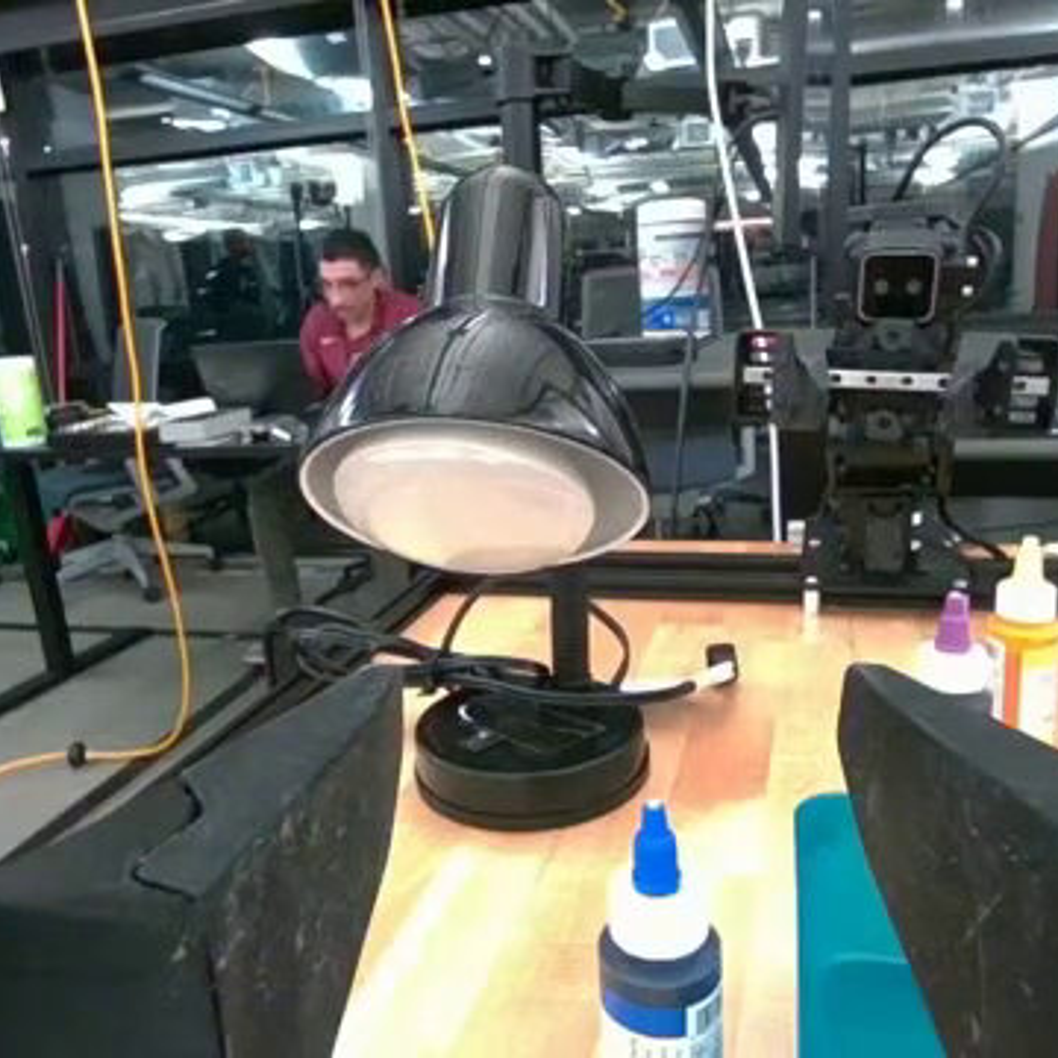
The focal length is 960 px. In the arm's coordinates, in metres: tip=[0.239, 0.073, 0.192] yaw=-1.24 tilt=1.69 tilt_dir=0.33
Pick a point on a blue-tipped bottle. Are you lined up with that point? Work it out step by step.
Blue-tipped bottle: at (662, 956)
Spot straight below the gripper: below the picture
Error right in the picture ≈ 0.015 m
Error up in the picture ≈ 0.122 m
Picture right, in the arm's axes = (cos(yaw), sin(yaw)) = (cos(-1.24), sin(-1.24)) = (0.325, -0.946)
Picture up, in the arm's axes = (-sin(yaw), cos(yaw)) = (0.946, 0.325)
Move = error right * picture right + error up * picture up = 0.015 * (0.325, -0.946) + 0.122 * (0.946, 0.325) = (0.120, 0.025) m
Goal = tip + move = (0.239, 0.073) + (0.120, 0.025) = (0.359, 0.098) m
Length of the move = sqrt(0.120^2 + 0.025^2) = 0.123 m
Lined up (within 0.02 m)? 0.123 >= 0.02, so no
